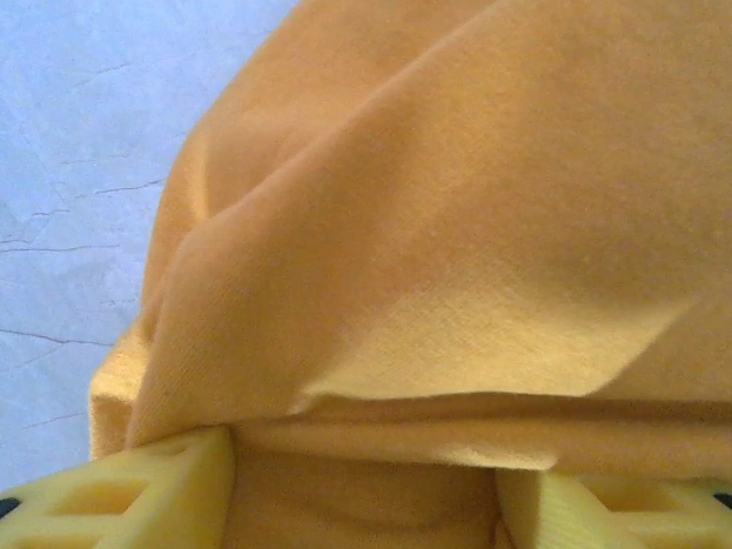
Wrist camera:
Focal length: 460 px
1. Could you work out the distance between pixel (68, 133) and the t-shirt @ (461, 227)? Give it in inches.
4.5 inches.
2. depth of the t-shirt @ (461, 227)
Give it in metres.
0.069 metres.
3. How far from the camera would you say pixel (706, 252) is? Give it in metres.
0.066 metres.
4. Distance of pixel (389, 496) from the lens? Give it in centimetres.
8.8 centimetres.
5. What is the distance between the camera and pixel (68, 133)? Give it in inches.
4.9 inches.
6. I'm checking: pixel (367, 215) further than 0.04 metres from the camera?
Yes.
